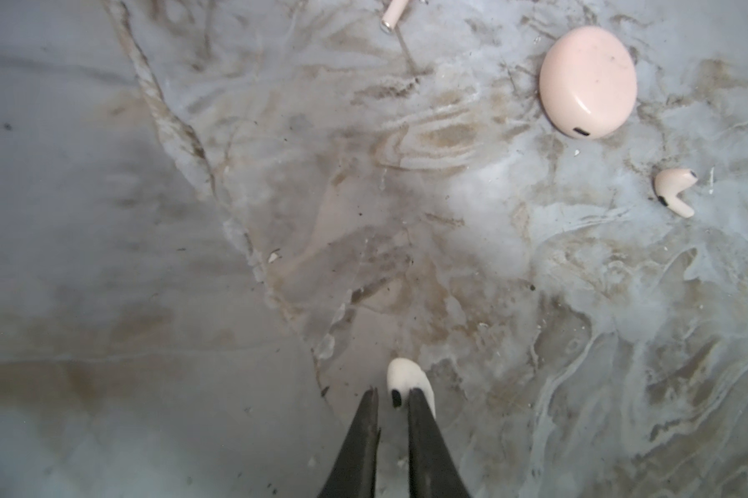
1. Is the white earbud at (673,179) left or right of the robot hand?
right
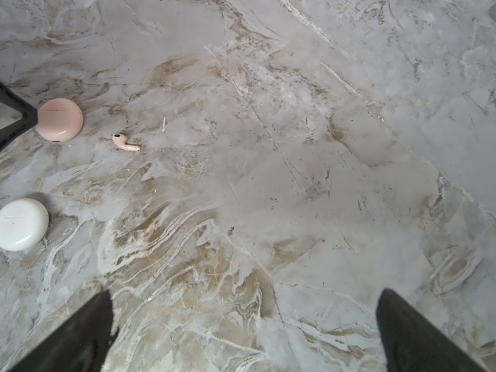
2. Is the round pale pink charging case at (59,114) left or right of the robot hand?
left
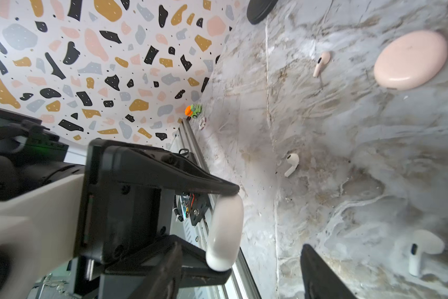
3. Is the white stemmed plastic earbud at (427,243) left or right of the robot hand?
right
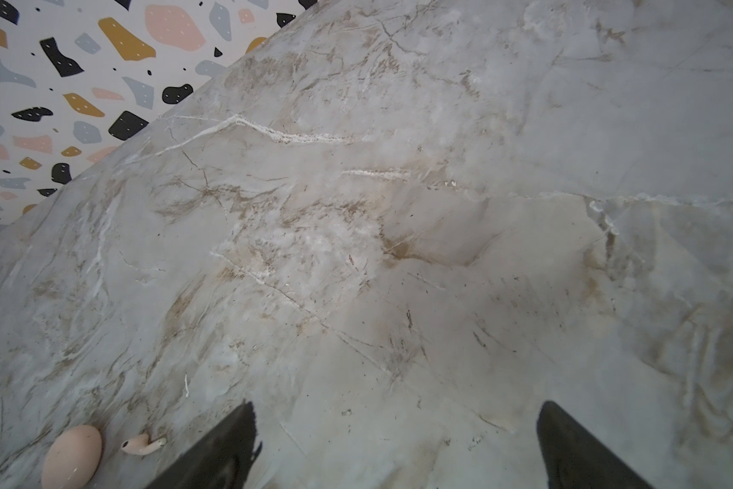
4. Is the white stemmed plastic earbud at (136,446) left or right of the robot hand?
left
